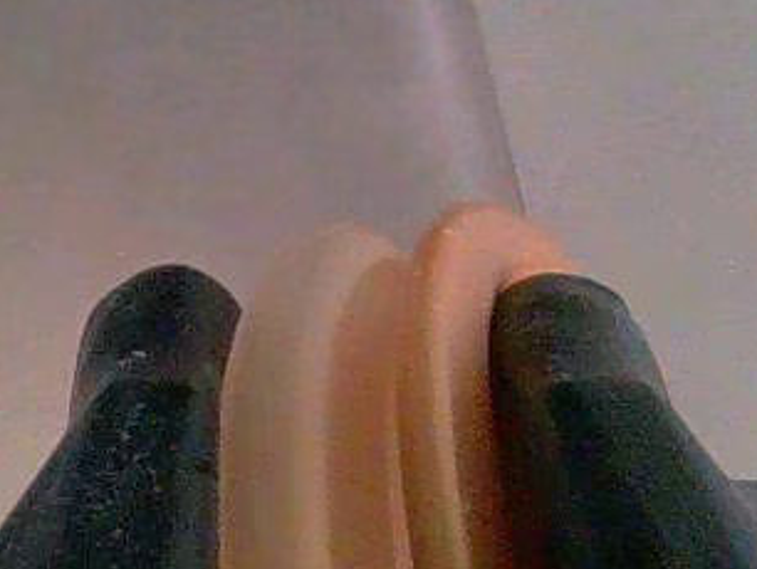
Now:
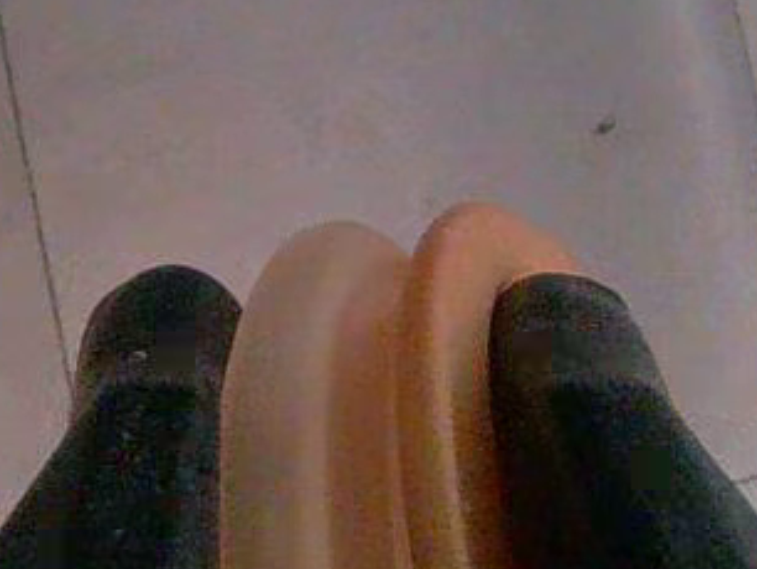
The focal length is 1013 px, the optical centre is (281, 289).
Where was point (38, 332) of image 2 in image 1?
out of view
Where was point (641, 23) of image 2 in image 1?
[430, 208]
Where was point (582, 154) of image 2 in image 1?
hidden
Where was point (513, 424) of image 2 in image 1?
on the gripper
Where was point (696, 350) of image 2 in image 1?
hidden
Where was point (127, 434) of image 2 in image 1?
on the gripper
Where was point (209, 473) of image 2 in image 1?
on the gripper
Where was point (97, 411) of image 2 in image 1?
on the gripper
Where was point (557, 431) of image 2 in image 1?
on the gripper
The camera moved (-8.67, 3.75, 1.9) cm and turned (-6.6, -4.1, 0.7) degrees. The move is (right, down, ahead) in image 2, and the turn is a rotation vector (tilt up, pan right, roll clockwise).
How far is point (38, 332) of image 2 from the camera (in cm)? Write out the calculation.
Match in image 1: out of view, so can't triangulate
Estimated depth: about 65.1 cm
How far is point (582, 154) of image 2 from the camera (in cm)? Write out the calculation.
Match in image 1: hidden, so can't triangulate
Estimated depth: about 66.0 cm
